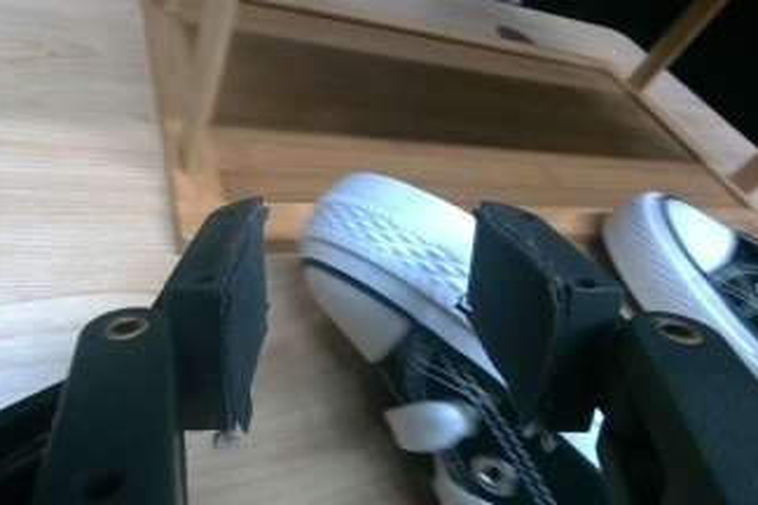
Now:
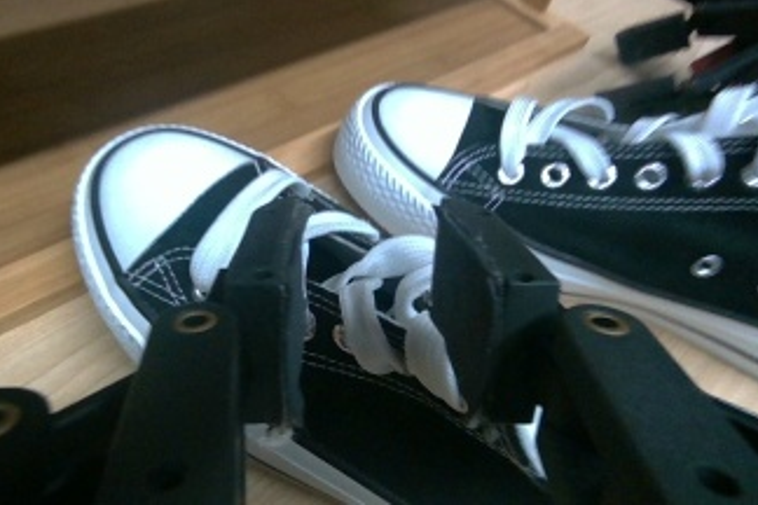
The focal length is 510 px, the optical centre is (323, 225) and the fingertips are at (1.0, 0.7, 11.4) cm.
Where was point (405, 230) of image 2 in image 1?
[663, 303]
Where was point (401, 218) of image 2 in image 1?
[661, 292]
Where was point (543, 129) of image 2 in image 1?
out of view
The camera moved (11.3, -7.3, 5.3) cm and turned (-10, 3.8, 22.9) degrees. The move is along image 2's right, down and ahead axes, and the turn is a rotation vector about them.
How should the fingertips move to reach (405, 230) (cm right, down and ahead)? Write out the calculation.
Match in image 1: (663, 303)
Lens distortion: small
With the camera's turn undone = (663, 303) rotated by (10, -3.8, -22.9) degrees = (606, 87)
Parallax in x = 606 − 405 = 201 px
Pixels from centre = 606 − 323 = 283 px
Depth = (focal length × move right − pixels from centre × move ahead) ÷ parallax = (510 × 11.3 − 283 × 5.3) ÷ 201 = (5763 − 1499.9) ÷ 201 = 4263.1 ÷ 201 = 21.2 cm
Right of the camera = (x − centre x) × depth ÷ focal length = (405 − 323) × 21.2 ÷ 510 = 3.4 cm
Down from the camera = (y − centre y) × depth ÷ focal length = (230 − 225) × 21.2 ÷ 510 = 0.2 cm
From the fingertips = (right, down, depth) − fingertips = (3.4, 0.2, 21.2) − (1.0, 0.7, 11.4) = (2.4, -0.5, 9.8) cm
Between the fingers? no
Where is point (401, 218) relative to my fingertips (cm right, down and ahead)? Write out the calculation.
Match in image 1: (661, 292)
Lens distortion: small
With the camera's turn undone = (661, 292) rotated by (10, -3.8, -22.9) degrees = (602, 77)
Parallax in x = 602 − 401 = 201 px
Pixels from centre = 602 − 323 = 279 px
Depth = (focal length × move right − pixels from centre × move ahead) ÷ parallax = (510 × 11.3 − 279 × 5.3) ÷ 201 = (5763 − 1478.7) ÷ 201 = 4284.3 ÷ 201 = 21.3 cm
Right of the camera = (x − centre x) × depth ÷ focal length = (401 − 323) × 21.3 ÷ 510 = 3.3 cm
Down from the camera = (y − centre y) × depth ÷ focal length = (218 − 225) × 21.3 ÷ 510 = -0.3 cm
From the fingertips = (right, down, depth) − fingertips = (3.3, -0.3, 21.3) − (1.0, 0.7, 11.4) = (2.3, -1.0, 9.9) cm
Between the fingers? no
